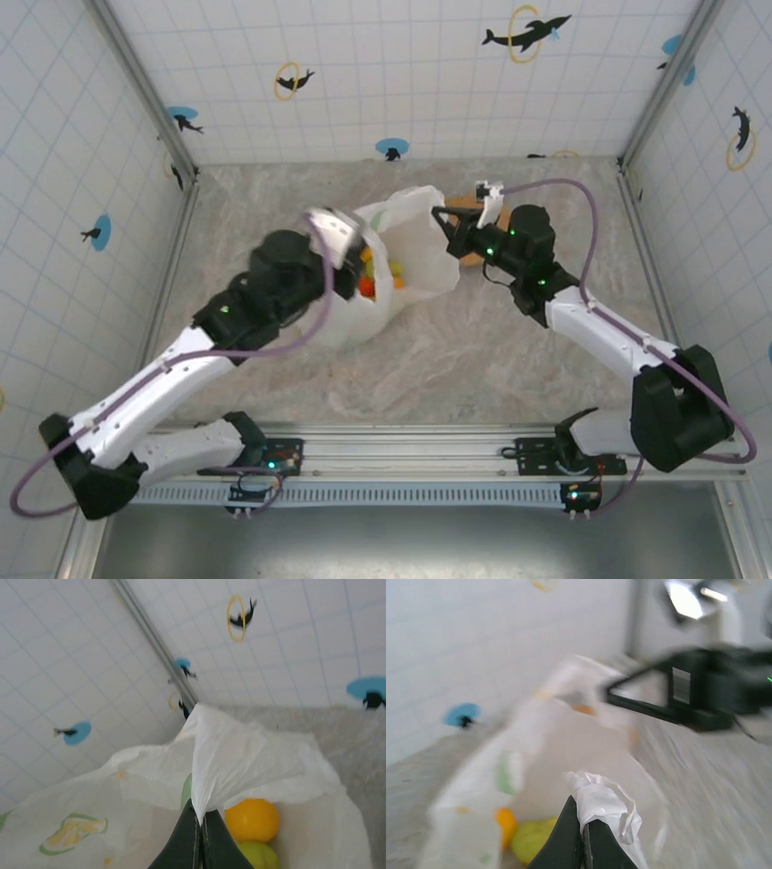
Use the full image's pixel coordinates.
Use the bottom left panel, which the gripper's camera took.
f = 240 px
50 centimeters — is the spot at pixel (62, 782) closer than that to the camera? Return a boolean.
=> False
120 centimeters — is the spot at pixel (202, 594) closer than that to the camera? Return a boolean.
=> True
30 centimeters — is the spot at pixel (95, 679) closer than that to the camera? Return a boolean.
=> False
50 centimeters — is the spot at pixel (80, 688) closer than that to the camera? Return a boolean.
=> False
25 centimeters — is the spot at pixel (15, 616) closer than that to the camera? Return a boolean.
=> False
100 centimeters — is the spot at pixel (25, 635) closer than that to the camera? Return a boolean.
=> True
